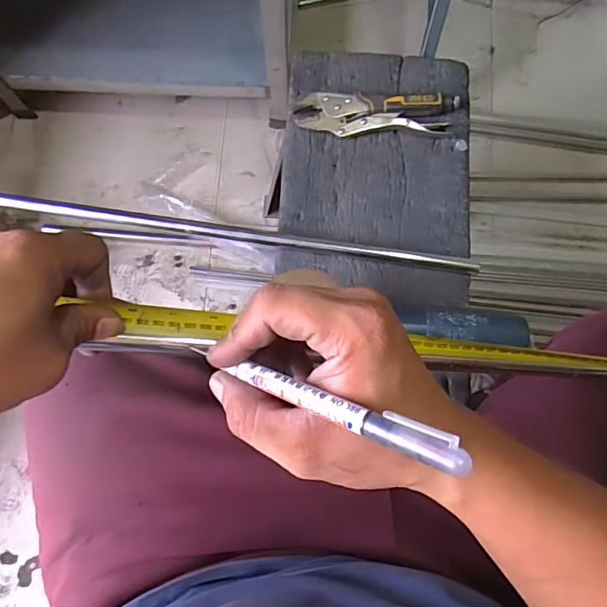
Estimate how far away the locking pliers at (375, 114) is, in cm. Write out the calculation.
Edges: (292, 106), (459, 108)
Actual size across the view ≈ 22.3 cm
Apparent size = √((459 − 292)² + (108 − 106)²) = 167 px
Focal length ≈ 490 px
Depth = focal length × actual size / apparent size = 490 × 22.3 / 167 = 65.4 cm
